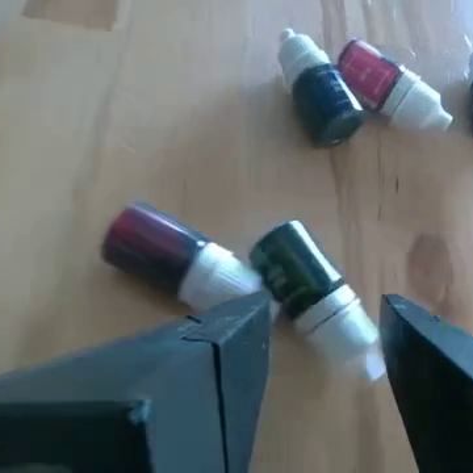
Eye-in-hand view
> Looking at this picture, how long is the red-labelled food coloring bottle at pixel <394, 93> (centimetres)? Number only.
4.8
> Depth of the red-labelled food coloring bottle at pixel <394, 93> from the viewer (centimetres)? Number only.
15.6
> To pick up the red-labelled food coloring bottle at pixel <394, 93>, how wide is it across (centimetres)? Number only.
1.7
